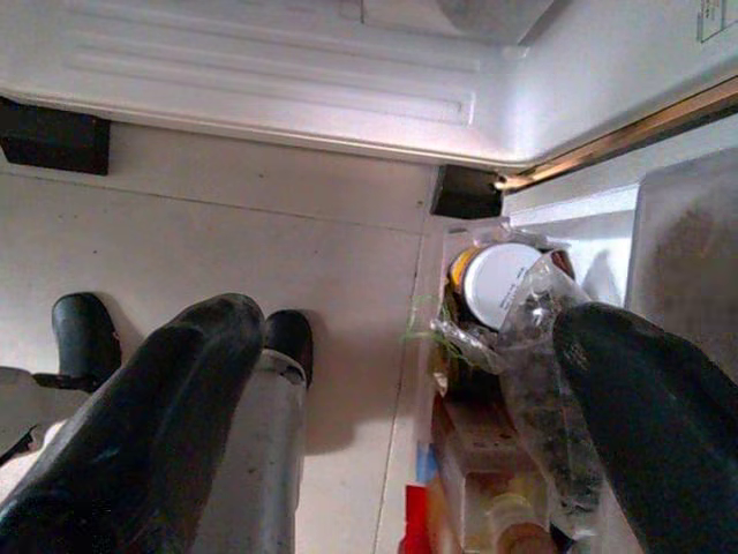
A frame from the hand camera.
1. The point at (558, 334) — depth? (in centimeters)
9.9 centimeters
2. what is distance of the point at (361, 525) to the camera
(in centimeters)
65.2 centimeters
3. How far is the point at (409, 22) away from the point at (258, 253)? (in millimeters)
332 millimeters
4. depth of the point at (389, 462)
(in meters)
0.648 meters
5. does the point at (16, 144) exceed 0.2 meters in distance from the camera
yes
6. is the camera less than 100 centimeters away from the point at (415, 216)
yes
